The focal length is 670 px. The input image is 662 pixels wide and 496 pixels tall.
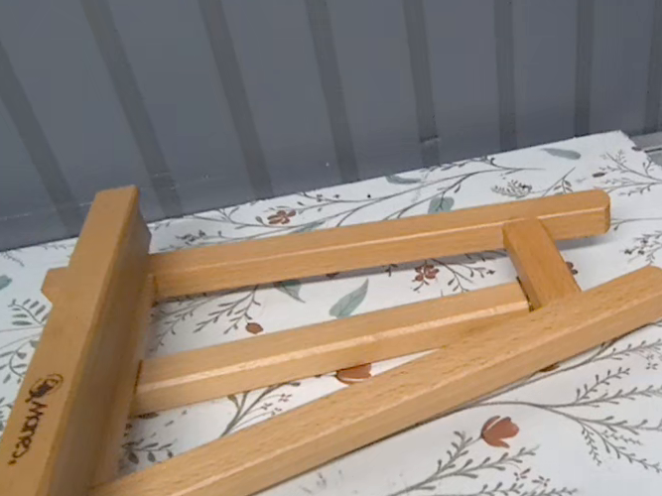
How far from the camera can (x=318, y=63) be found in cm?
42.9

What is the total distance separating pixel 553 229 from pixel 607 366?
0.081m

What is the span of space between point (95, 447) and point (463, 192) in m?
0.247

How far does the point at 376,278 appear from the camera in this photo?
357mm

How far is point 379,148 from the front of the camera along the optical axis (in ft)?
1.491

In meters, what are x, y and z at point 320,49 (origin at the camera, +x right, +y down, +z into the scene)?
(0.000, -0.106, 0.425)

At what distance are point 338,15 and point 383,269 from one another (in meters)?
0.146

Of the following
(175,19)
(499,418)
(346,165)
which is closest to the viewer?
(499,418)

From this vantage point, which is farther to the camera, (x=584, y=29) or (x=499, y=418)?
(x=584, y=29)

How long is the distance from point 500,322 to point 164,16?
24.6cm

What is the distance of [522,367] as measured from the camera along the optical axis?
0.257 metres

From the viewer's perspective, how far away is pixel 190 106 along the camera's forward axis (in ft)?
1.442

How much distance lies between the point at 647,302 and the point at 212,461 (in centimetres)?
17.9

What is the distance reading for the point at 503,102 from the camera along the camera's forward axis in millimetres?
442

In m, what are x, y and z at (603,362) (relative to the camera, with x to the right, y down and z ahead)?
(0.118, 0.046, 0.272)

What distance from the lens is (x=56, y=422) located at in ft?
0.792

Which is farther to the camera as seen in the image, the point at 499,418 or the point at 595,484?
the point at 499,418

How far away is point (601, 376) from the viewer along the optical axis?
0.868ft

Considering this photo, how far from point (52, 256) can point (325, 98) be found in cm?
17.2

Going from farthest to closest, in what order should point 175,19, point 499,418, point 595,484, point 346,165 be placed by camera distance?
1. point 346,165
2. point 175,19
3. point 499,418
4. point 595,484

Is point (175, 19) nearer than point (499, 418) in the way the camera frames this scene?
No

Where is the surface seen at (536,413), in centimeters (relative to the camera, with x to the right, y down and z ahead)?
(8.2, 6.2, 25.6)

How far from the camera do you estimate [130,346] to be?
307 mm
